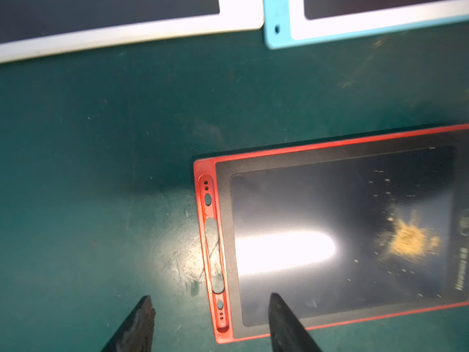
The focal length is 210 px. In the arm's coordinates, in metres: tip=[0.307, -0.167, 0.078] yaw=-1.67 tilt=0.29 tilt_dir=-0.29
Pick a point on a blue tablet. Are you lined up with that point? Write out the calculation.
Blue tablet: at (320, 6)
Going straight down, the gripper lands at: (205, 230)
Error right in the picture ~ 0.073 m
Error up in the picture ~ 0.139 m
Picture right, in the arm's axes = (cos(yaw), sin(yaw)) = (cos(-1.67), sin(-1.67)) = (-0.099, -0.995)
Picture up, in the arm's axes = (-sin(yaw), cos(yaw)) = (0.995, -0.099)
Move = error right * picture right + error up * picture up = 0.073 * (-0.099, -0.995) + 0.139 * (0.995, -0.099) = (0.131, -0.086) m
Goal = tip + move = (0.307, -0.167) + (0.131, -0.086) = (0.438, -0.253) m
Length of the move = sqrt(0.131**2 + (-0.086)**2) = 0.157 m
Lined up (within 0.02 m)? 0.157 >= 0.02, so no
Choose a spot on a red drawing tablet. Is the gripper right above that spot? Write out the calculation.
Red drawing tablet: at (347, 226)
Going straight down, the gripper lands at: (205, 230)
Error right in the picture ~ 0.109 m
Error up in the picture ~ 0.001 m
Picture right, in the arm's axes = (cos(yaw), sin(yaw)) = (cos(-1.67), sin(-1.67)) = (-0.099, -0.995)
Picture up, in the arm's axes = (-sin(yaw), cos(yaw)) = (0.995, -0.099)
Move = error right * picture right + error up * picture up = 0.109 * (-0.099, -0.995) + 0.001 * (0.995, -0.099) = (-0.010, -0.109) m
Goal = tip + move = (0.307, -0.167) + (-0.010, -0.109) = (0.297, -0.276) m
Length of the move = sqrt((-0.010)**2 + (-0.109)**2) = 0.109 m
Lined up (within 0.02 m)? 0.109 >= 0.02, so no
